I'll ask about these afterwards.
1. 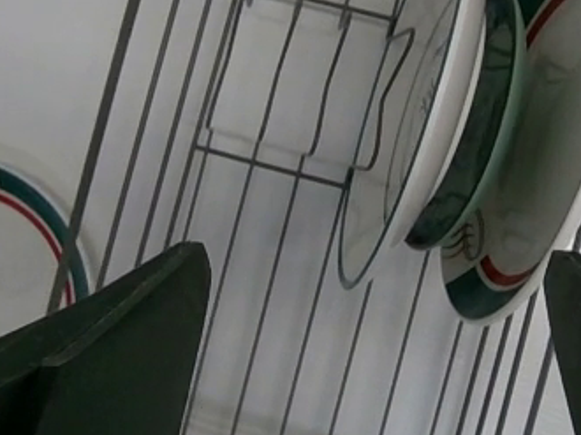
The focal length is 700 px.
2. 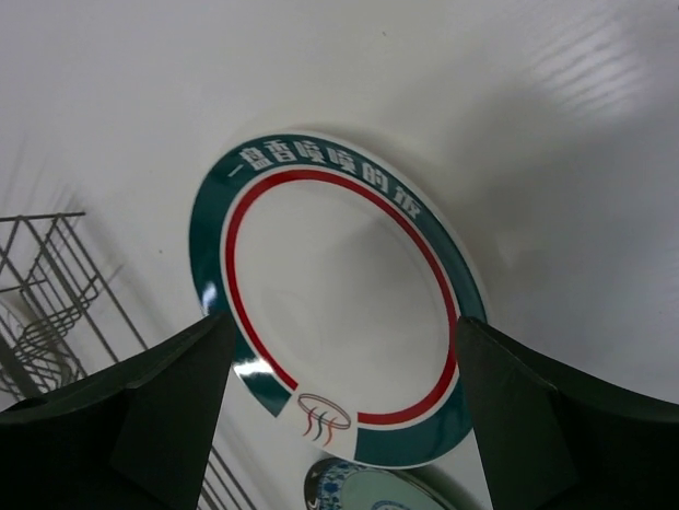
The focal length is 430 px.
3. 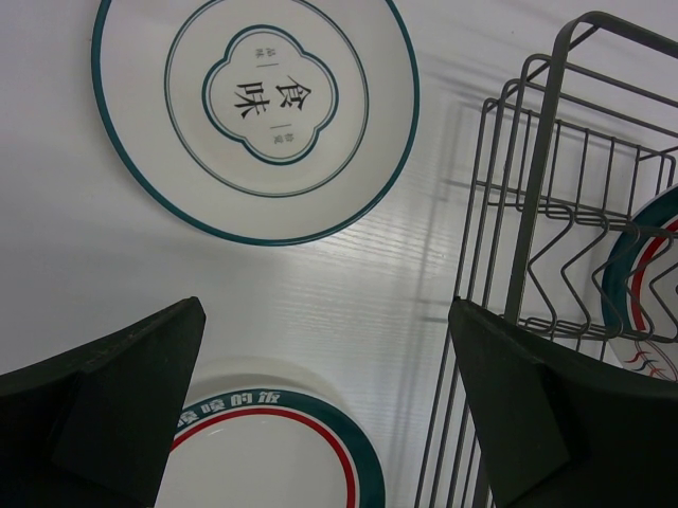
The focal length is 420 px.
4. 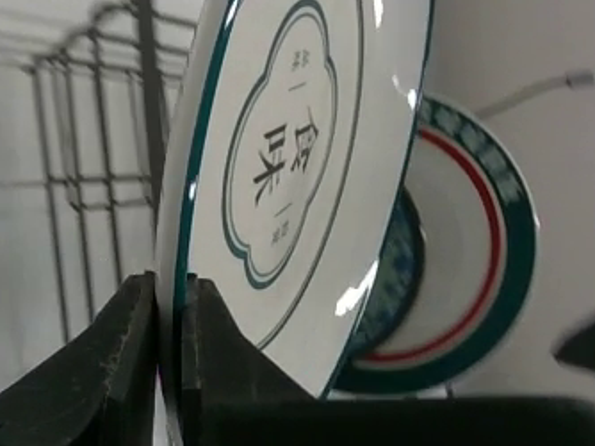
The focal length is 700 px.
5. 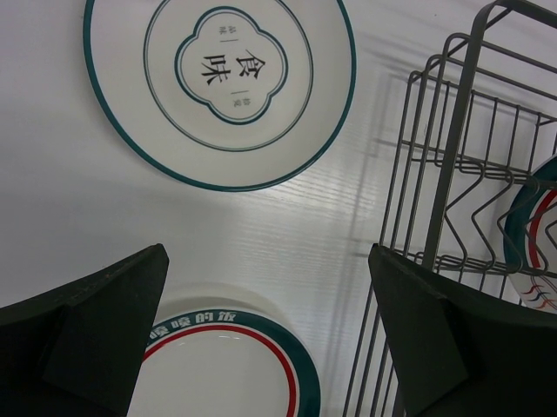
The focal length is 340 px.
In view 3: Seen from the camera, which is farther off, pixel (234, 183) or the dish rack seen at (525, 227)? Pixel (234, 183).
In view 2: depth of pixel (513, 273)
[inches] Roughly 7.3 in.
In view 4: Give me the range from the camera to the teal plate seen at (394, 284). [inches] Roughly 17.9 in.
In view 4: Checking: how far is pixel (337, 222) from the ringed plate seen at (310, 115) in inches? Roughly 1.9 in.
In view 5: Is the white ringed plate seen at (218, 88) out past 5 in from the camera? Yes.
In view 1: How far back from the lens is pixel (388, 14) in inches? Roughly 17.5 in.
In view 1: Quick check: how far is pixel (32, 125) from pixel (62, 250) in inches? Roughly 3.6 in.
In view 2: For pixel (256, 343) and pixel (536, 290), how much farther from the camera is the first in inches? Roughly 4.7 in.
